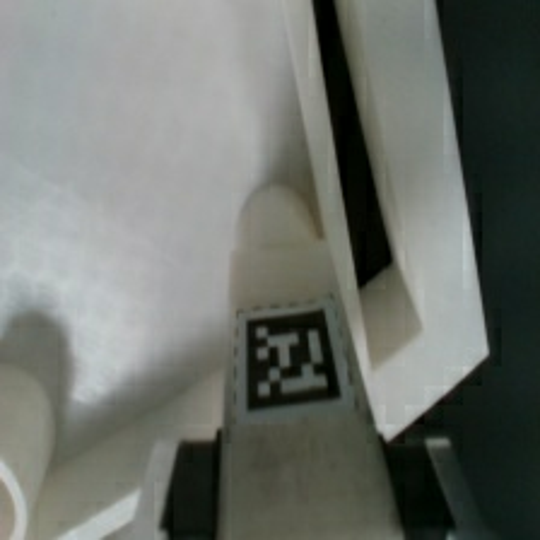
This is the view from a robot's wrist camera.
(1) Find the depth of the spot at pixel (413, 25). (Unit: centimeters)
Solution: Looks like 10.5 centimeters.
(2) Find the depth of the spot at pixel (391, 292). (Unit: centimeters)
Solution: Looks like 13.8 centimeters.
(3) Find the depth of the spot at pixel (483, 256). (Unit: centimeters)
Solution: Looks like 15.9 centimeters.
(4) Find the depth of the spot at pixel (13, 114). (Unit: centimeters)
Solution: Looks like 12.3 centimeters.
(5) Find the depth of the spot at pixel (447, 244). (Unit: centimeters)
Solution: Looks like 12.3 centimeters.
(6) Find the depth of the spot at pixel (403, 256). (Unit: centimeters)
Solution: Looks like 12.4 centimeters.
